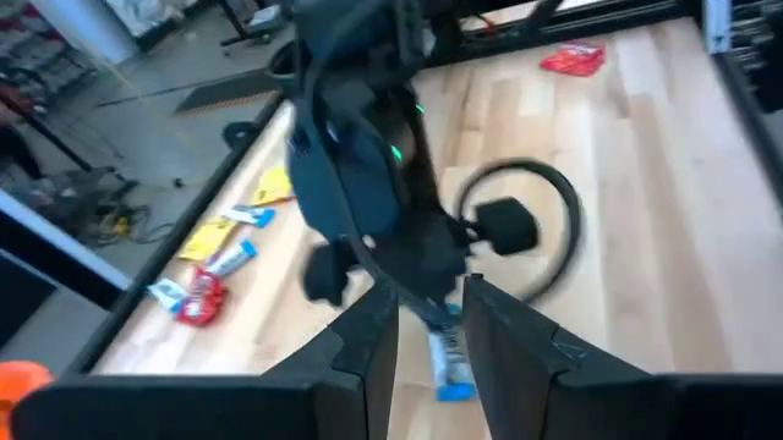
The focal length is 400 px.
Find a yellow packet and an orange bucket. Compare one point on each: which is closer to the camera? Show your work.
Yellow packet: pixel (204, 243), depth ≈ 58.3 cm
Orange bucket: pixel (26, 377), depth ≈ 35.1 cm
Depths: 35.1 < 58.3
Closer to the camera: orange bucket
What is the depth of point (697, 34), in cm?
53.1
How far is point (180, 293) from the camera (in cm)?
52.5
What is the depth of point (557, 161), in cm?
46.5
